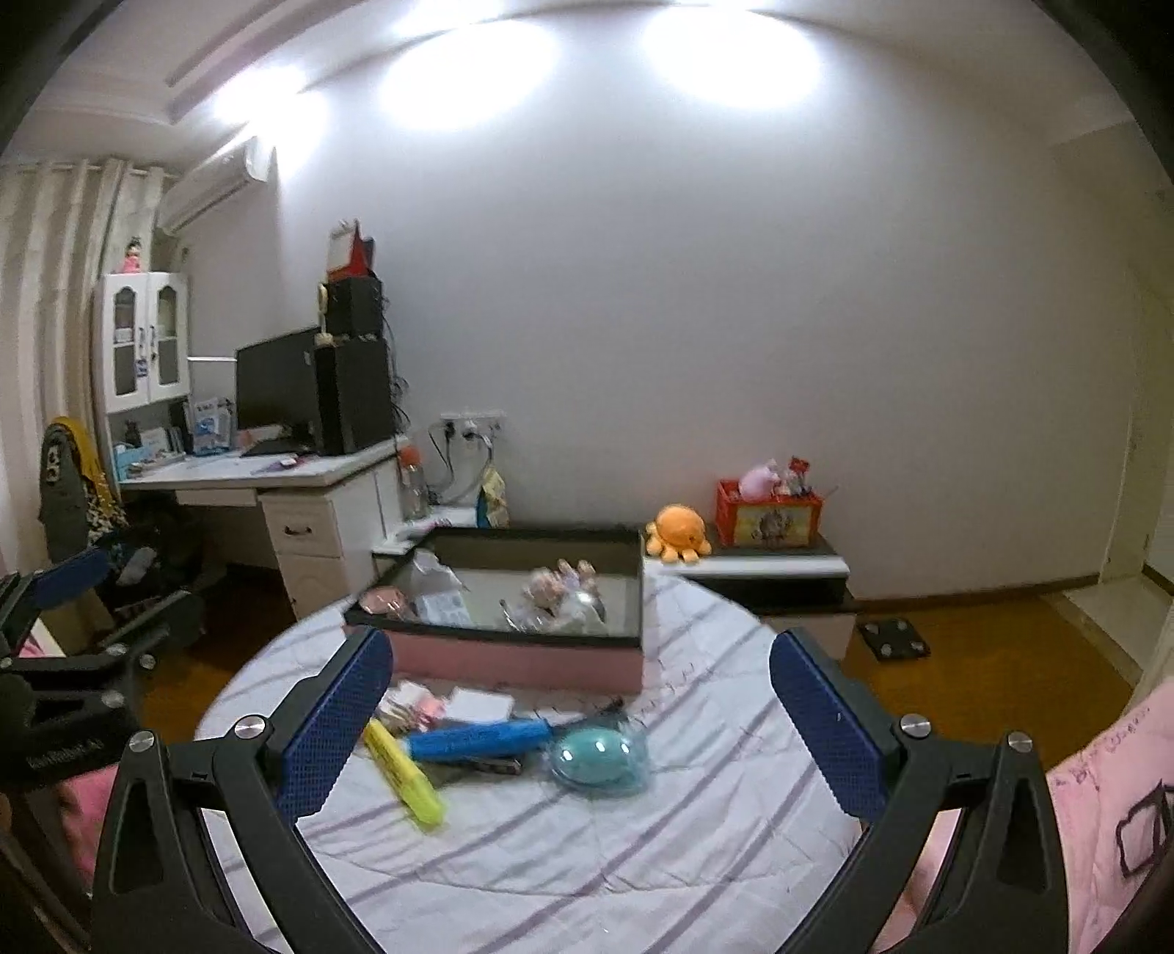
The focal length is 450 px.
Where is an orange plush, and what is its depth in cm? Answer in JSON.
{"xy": [679, 533], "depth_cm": 125.7}
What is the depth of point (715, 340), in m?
1.358
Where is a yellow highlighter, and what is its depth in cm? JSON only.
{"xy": [404, 775], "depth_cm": 24.2}
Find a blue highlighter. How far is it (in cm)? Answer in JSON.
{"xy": [478, 738], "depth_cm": 27.4}
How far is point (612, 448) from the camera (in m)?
1.514
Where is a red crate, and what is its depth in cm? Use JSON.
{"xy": [767, 511], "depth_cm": 128.8}
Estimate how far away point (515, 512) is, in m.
1.634
